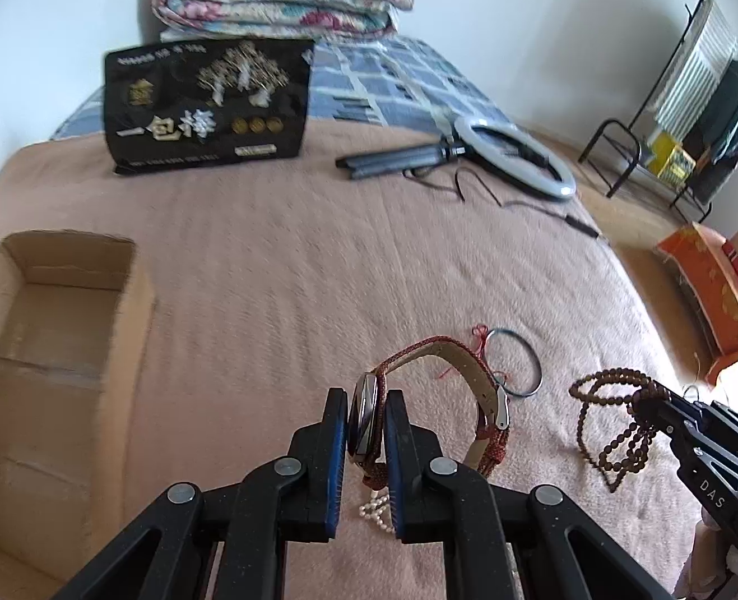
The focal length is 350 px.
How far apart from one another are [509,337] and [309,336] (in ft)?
0.613

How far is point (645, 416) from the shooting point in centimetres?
16.6

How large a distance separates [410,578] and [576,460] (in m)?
0.185

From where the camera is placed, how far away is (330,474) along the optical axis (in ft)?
0.251

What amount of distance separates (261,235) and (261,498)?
27.7 cm

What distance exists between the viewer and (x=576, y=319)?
0.352 m

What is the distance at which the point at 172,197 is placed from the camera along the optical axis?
311mm

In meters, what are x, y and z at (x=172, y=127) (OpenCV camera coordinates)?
(-0.209, -0.188, 0.295)

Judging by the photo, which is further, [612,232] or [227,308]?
[612,232]

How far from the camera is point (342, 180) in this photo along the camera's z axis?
38.7cm

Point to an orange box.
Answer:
(715, 289)

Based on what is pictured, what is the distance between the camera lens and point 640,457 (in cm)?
16.9

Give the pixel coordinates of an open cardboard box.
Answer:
(48, 384)

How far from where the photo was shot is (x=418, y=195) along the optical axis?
0.405 m

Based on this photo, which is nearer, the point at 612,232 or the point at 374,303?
the point at 374,303

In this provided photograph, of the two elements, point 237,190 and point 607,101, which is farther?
point 607,101

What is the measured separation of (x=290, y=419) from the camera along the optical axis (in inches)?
8.73

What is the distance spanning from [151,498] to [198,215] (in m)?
0.257

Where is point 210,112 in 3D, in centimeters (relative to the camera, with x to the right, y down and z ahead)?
(-16.9, -20.3, 30.5)

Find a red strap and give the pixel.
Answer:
[474, 396]
